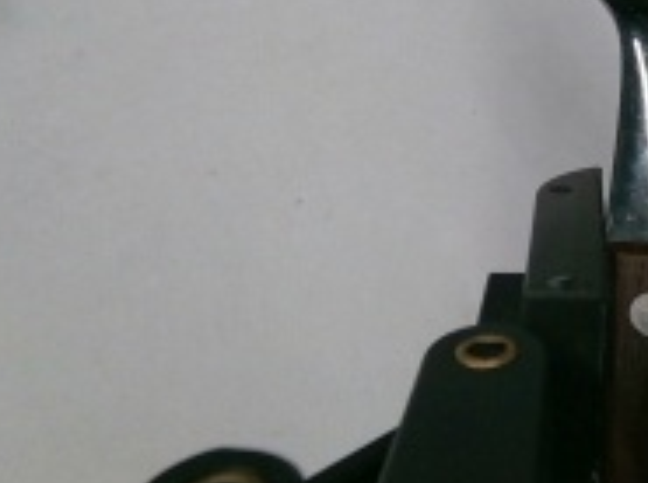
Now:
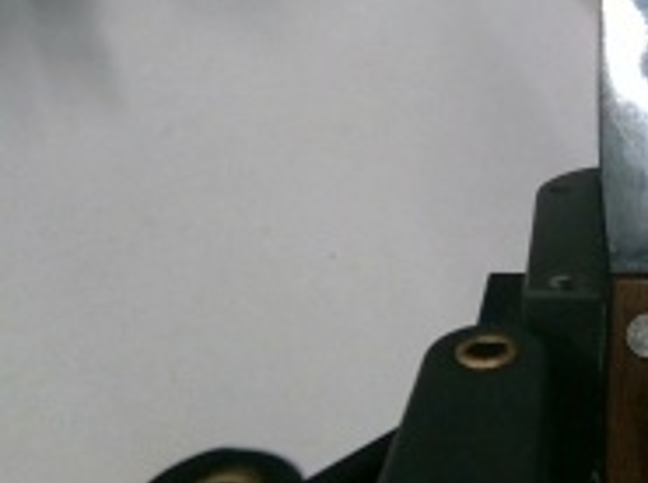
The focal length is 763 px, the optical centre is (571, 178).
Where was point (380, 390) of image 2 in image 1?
[367, 364]
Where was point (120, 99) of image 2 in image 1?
[16, 16]
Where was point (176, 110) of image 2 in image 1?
[90, 28]
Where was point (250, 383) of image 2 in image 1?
[199, 360]
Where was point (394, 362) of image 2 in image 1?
[382, 328]
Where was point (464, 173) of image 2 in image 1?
[456, 98]
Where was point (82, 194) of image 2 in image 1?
out of view
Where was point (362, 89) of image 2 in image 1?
[324, 0]
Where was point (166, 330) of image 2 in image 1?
[86, 298]
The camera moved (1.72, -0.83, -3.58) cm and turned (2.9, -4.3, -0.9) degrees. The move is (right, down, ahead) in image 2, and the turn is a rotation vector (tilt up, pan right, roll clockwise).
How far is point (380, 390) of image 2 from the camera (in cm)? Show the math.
In image 1: (367, 364)
Lens distortion: small
Corrected for the turn = (367, 364) rotated by (-2.9, 4.3, 0.9) degrees = (422, 399)
Parallax in x = 422 − 380 = 42 px
Pixels from centre = 422 − 571 = -149 px
Depth = (focal length × move right − pixels from centre × move ahead) / parallax = (763 × 1.72 − (-149) × (-3.58)) / 42 = (1312.36 − 533.42) / 42 = 778.94 / 42 = 18.5 cm
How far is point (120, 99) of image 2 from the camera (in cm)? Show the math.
In image 1: (16, 16)
Lens distortion: too large to triangulate
Depth by eye ≈ 24.1 cm
